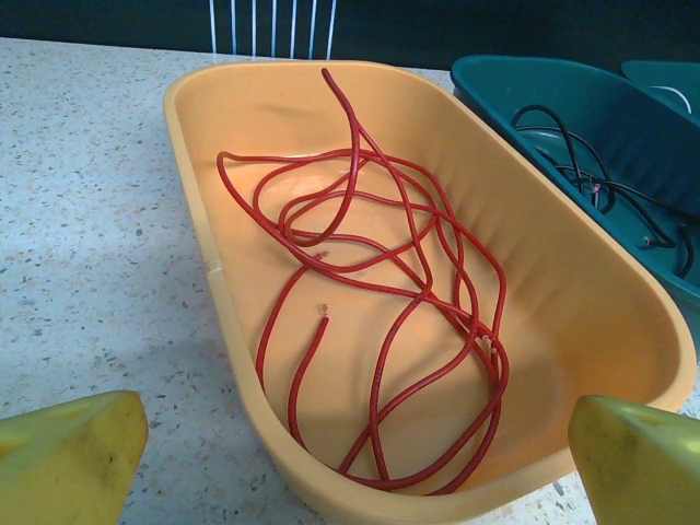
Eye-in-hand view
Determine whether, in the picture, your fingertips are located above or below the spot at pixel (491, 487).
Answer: In the picture, the fingertips are above the spot at pixel (491, 487).
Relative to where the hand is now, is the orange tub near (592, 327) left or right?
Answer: From what I can see, right.
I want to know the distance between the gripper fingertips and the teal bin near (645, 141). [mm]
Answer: Something like 339 millimetres.
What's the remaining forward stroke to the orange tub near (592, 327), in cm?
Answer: It's 8.7 centimetres.
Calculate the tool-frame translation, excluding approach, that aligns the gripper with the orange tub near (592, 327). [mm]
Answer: The gripper should go 104 millimetres right and 37 millimetres down.
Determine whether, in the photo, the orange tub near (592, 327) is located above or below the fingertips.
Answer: In the photo, the orange tub near (592, 327) is above the fingertips.
